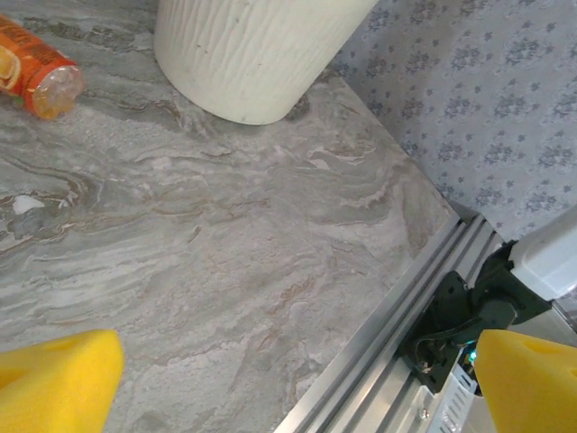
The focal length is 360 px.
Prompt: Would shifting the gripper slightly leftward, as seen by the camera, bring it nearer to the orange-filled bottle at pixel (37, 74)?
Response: yes

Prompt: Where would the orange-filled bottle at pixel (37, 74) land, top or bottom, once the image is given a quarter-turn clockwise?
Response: top

